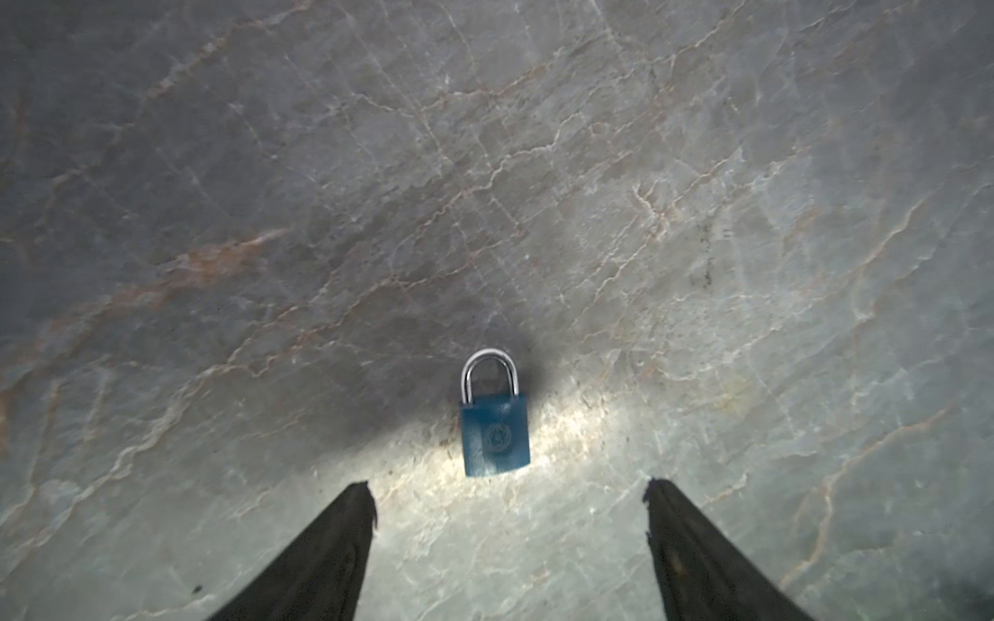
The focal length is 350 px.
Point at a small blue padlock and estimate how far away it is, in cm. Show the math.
Location: (495, 417)
Endpoints: (461, 414), (526, 409)
Size in pixels = sqrt((526 - 461)^2 + (414 - 409)^2) = 65 px
Physical size: about 2.3 cm
Depth = focal length * physical size / size in pixels = 350 * 2.3 / 65 = 12.4 cm
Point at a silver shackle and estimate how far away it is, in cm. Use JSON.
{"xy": [488, 354], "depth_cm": 12.6}
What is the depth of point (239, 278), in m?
0.113
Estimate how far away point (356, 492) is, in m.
0.087
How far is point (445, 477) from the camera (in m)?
0.133
